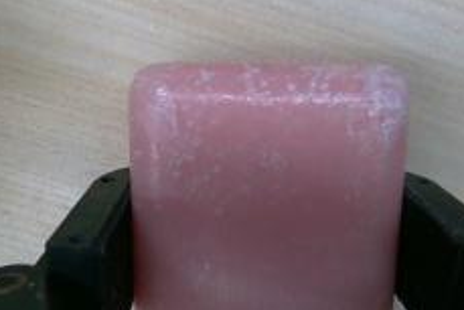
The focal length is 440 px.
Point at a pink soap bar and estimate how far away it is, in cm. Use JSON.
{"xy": [268, 140], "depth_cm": 6.9}
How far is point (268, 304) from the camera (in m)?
0.074
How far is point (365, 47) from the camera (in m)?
0.104
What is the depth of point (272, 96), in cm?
6.8
